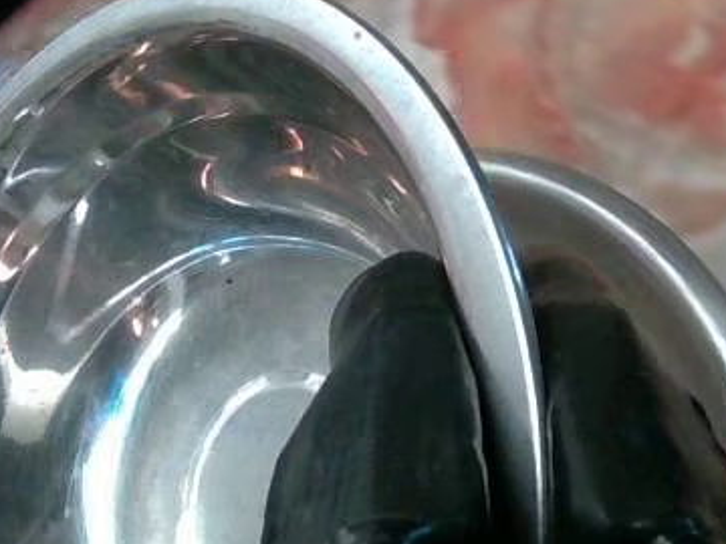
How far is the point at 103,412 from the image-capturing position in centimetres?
17.1

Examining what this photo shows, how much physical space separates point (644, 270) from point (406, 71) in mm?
78

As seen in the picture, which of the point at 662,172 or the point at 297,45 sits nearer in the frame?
the point at 297,45

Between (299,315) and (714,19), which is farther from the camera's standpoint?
(714,19)

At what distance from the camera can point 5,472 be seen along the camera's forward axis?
0.558 feet

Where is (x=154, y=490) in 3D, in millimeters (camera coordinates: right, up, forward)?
(-41, -44, 163)

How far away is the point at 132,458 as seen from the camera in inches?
6.60

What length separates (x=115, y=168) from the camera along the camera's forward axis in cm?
15.6

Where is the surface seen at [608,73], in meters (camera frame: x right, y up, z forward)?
(0.071, 0.058, 0.232)

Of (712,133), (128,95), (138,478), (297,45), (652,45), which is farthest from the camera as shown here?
(652,45)

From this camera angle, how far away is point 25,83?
140 mm

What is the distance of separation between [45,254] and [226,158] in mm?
47

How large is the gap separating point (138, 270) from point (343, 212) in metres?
0.054

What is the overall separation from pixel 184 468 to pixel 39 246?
53 mm

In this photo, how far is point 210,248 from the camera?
16.2 centimetres

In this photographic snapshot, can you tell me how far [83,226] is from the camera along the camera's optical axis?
16.4 cm

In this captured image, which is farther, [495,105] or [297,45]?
[495,105]

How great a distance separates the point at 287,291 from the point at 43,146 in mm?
52

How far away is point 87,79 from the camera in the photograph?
0.137 metres

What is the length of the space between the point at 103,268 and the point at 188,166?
3.2 centimetres

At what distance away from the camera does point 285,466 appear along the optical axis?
6.7 cm

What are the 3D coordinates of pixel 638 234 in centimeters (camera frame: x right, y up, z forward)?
(5.2, 0.7, 14.9)

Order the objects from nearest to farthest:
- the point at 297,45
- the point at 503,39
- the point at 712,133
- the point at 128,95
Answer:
the point at 297,45, the point at 128,95, the point at 712,133, the point at 503,39
